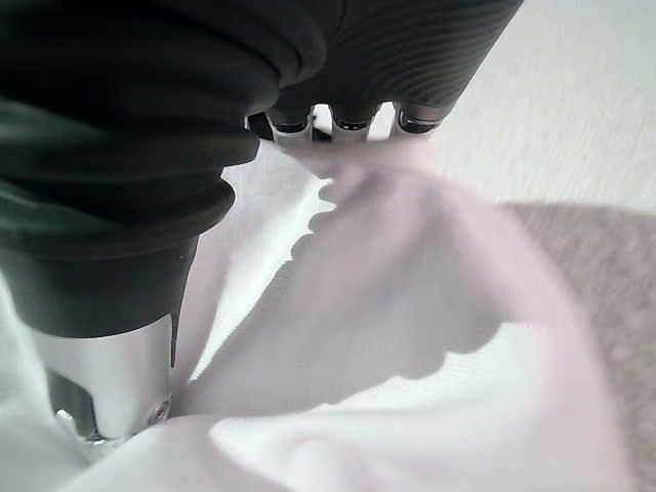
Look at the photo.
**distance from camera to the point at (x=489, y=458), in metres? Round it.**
0.11 metres

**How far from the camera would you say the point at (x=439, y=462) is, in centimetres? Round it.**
11 centimetres

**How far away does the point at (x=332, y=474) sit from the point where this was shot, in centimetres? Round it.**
10 centimetres

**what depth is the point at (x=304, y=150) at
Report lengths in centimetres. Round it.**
12 centimetres

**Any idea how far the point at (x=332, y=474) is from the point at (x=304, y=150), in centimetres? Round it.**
11 centimetres

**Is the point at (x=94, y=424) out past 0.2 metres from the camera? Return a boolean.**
false

